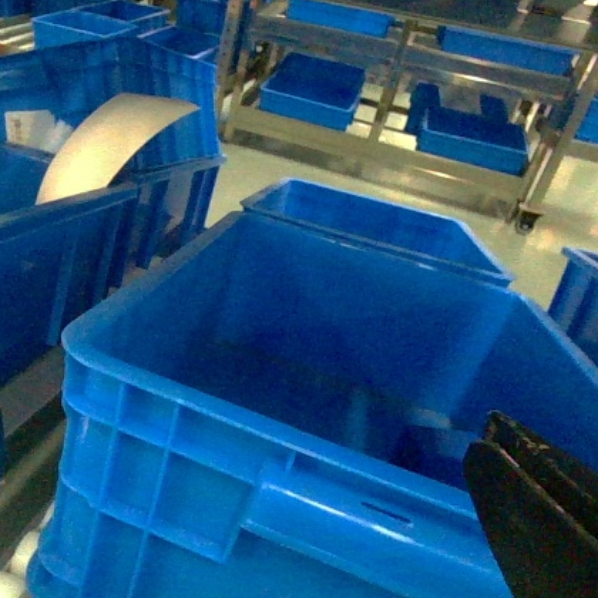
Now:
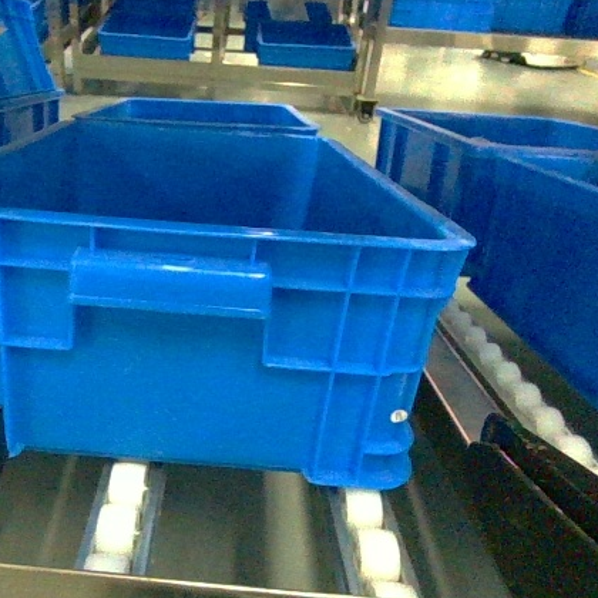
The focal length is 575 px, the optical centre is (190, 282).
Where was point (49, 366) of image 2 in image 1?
[190, 564]
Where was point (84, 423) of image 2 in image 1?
out of view
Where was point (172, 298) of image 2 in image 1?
[373, 564]
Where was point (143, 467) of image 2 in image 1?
out of view
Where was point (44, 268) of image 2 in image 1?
[222, 472]
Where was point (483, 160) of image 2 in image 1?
out of view
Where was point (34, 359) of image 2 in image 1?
[176, 552]
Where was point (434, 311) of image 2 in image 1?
out of view
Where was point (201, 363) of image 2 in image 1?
out of view
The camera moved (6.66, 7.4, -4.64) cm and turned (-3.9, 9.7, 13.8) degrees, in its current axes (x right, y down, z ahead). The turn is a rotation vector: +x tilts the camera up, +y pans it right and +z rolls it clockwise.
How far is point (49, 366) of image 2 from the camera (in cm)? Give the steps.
Same point in image 1: (190, 564)
Lens distortion: small
With the camera's turn undone = (190, 564) rotated by (3.9, -9.7, -13.8) degrees = (156, 522)
Shift in y = 522 - 366 = 156 px
Pixels from centre = 522 - 282 = 240 px
Depth = (focal length * move down - pixels from centre * move ahead) / shift = (575 * 7.4 - 240 * (-4.64)) / 156 = (4255 - (-1113.6)) / 156 = 5368.6 / 156 = 34.4 cm
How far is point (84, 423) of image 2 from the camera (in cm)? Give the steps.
Same point in image 1: out of view, so can't triangulate
Depth by eye ~ 35.7 cm
